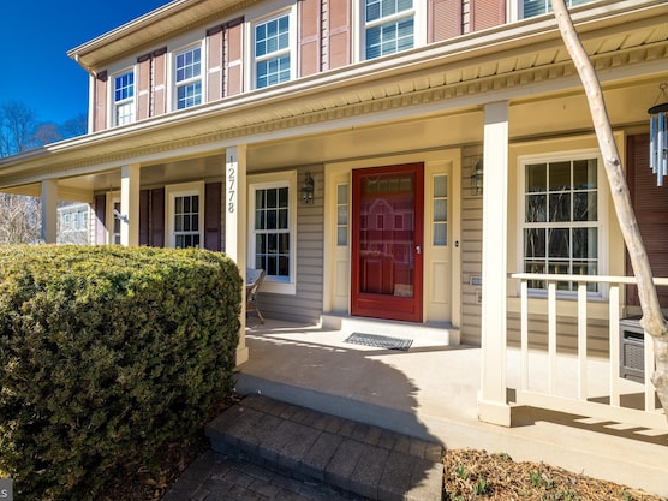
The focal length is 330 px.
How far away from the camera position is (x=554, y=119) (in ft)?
10.8

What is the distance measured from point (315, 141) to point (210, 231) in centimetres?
294

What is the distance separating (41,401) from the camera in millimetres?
1523

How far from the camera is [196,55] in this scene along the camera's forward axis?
18.3ft

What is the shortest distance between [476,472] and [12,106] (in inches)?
874

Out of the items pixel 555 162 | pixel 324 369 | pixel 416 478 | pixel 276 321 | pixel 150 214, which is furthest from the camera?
pixel 150 214

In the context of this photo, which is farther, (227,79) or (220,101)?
(227,79)

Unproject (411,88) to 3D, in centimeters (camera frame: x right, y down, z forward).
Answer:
(60, -128, 263)

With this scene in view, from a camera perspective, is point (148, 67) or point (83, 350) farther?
point (148, 67)

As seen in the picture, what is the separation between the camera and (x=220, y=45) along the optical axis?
5.26m

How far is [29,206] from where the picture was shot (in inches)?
557

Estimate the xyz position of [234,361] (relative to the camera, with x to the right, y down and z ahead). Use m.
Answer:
(-0.83, 0.91, 2.68)

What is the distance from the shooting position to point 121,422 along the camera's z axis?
5.93ft

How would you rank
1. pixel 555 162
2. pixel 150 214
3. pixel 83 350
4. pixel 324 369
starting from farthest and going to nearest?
1. pixel 150 214
2. pixel 555 162
3. pixel 324 369
4. pixel 83 350

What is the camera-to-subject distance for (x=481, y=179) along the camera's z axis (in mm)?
3926

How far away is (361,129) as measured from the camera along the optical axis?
3.37 meters

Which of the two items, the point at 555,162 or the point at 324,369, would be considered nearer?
the point at 324,369

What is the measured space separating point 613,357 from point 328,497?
6.49 ft

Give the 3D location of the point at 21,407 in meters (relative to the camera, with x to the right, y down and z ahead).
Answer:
(-1.52, 0.76, 1.51)

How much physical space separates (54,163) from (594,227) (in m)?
7.26

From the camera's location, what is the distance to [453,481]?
1986 millimetres

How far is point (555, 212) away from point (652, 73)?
180 cm

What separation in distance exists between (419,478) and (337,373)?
1194 mm
